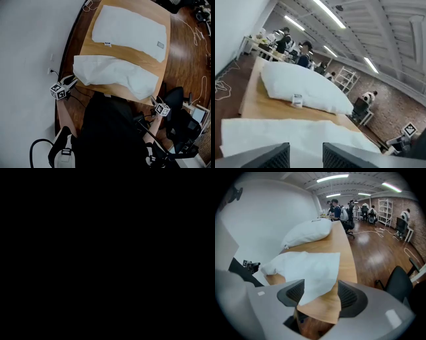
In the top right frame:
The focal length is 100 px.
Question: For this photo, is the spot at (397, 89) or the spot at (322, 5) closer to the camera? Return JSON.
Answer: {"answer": "spot at (322, 5)"}

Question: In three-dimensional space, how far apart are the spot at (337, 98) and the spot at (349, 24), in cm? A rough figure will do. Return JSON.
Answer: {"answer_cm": 388}

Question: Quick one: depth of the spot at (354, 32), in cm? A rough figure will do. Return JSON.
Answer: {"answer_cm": 400}

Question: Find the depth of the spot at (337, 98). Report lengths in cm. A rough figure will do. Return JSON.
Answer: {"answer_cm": 66}

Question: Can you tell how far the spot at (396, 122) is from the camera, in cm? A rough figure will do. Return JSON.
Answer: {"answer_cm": 393}

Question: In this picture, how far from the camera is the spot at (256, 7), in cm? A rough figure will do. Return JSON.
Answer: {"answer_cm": 193}

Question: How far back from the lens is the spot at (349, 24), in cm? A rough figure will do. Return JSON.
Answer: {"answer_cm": 358}

